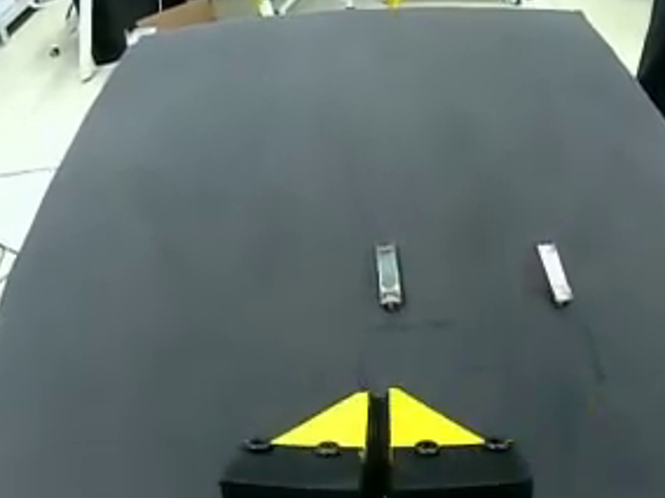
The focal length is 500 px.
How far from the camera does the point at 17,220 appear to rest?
63.62 inches

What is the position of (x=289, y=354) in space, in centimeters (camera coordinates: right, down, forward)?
(-3.1, 7.3, 33.6)

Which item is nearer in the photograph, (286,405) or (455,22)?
(286,405)

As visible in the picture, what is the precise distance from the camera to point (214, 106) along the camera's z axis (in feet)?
1.728

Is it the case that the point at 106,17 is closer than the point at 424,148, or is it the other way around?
the point at 424,148

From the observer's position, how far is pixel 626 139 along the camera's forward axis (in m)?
0.425

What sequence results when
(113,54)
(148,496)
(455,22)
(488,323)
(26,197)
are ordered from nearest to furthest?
1. (148,496)
2. (488,323)
3. (455,22)
4. (26,197)
5. (113,54)

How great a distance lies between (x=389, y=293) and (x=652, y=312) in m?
0.199

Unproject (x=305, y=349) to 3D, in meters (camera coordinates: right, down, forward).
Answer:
(-0.019, 0.069, 0.338)

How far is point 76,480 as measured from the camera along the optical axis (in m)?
0.288

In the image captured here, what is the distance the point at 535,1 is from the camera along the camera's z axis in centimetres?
227.5

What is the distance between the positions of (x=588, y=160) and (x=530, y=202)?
0.289 ft

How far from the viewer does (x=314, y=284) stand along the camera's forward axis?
0.370 meters

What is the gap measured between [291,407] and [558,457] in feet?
0.565

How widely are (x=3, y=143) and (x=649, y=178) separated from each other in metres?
2.489

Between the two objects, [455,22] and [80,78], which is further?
[80,78]

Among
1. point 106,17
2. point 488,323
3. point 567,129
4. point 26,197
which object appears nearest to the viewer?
point 488,323

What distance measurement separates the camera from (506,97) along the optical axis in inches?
19.03

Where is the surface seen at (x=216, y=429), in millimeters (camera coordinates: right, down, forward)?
(-79, 119, 307)

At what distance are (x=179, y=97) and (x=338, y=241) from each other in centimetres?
29.9

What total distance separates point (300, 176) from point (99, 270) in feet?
0.656

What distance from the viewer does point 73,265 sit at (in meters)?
0.409

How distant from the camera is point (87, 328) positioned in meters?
0.365
